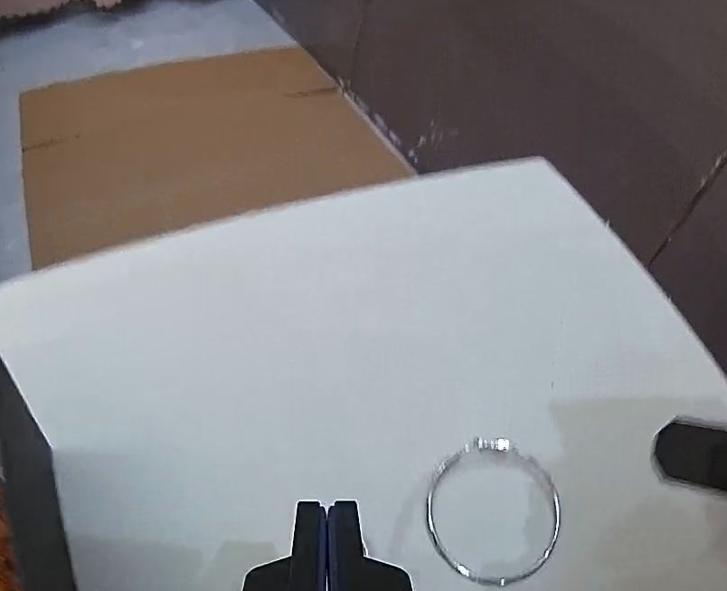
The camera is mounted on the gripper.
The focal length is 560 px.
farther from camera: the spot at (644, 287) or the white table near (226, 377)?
The spot at (644, 287)

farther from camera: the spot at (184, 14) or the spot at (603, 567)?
The spot at (184, 14)

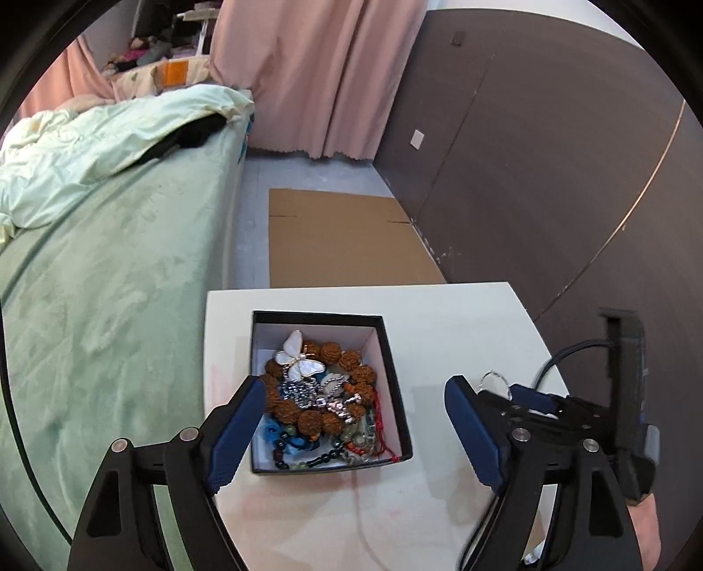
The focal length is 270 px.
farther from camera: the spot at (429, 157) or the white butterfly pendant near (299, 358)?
The spot at (429, 157)

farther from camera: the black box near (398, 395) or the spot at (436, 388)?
The spot at (436, 388)

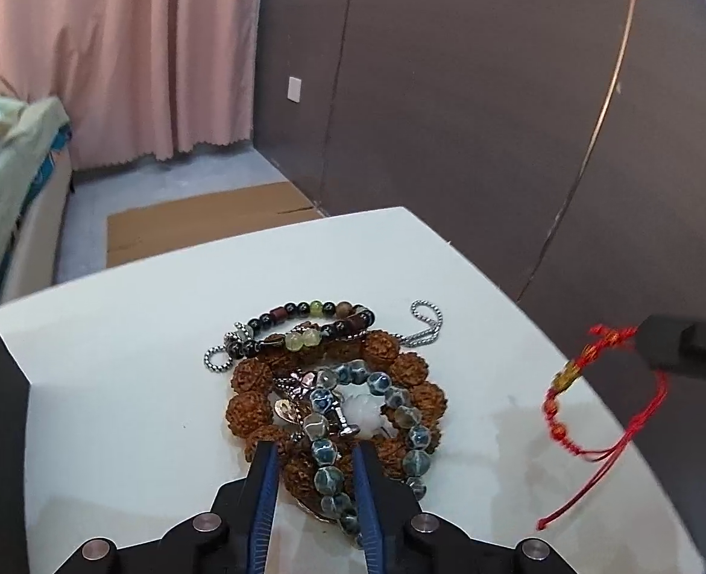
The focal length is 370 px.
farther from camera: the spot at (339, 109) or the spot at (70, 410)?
The spot at (339, 109)

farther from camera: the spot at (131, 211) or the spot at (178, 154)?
The spot at (178, 154)

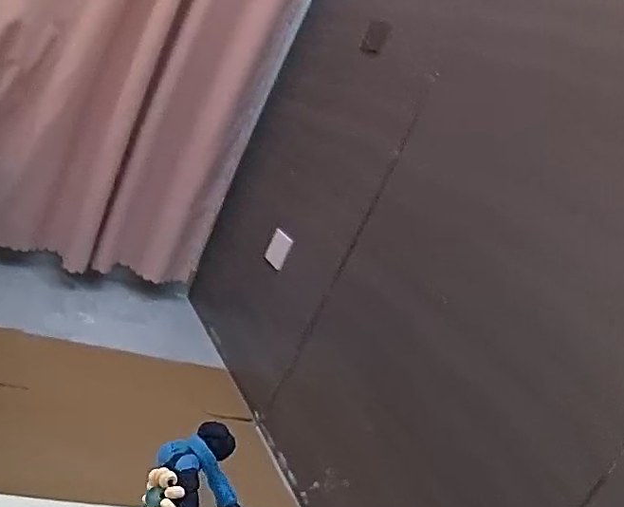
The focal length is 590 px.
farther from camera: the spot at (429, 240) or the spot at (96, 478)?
The spot at (429, 240)

